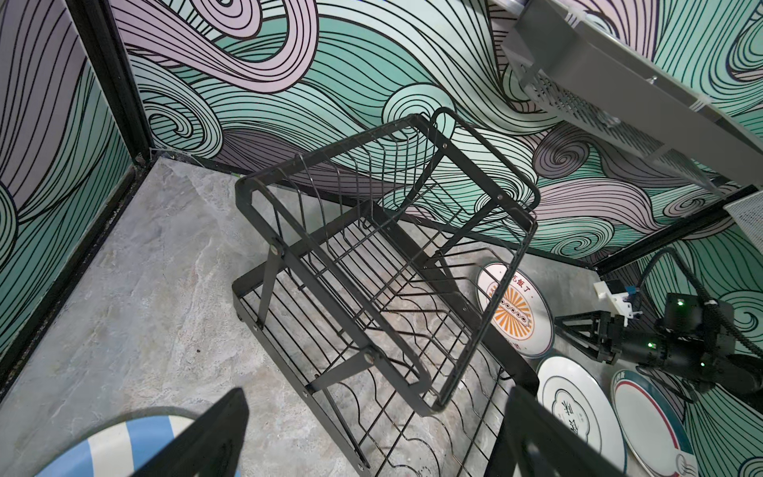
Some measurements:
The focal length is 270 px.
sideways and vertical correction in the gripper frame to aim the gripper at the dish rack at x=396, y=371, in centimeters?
right by 1.2 cm, then down by 5.6 cm
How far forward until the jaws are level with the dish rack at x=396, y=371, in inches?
2.1 in
